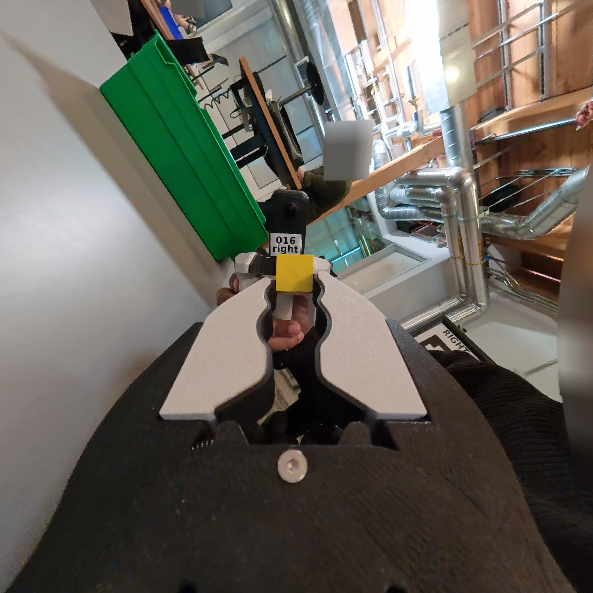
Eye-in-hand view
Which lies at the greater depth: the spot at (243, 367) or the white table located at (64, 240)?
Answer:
the white table located at (64, 240)
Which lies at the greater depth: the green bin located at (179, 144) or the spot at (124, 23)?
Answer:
the spot at (124, 23)
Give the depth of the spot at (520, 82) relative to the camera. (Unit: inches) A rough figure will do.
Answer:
92 inches
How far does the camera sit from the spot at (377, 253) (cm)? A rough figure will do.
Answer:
421 centimetres
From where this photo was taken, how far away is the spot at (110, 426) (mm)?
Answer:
61 millimetres
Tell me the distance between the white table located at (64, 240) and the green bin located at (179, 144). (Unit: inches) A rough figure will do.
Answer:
10 inches
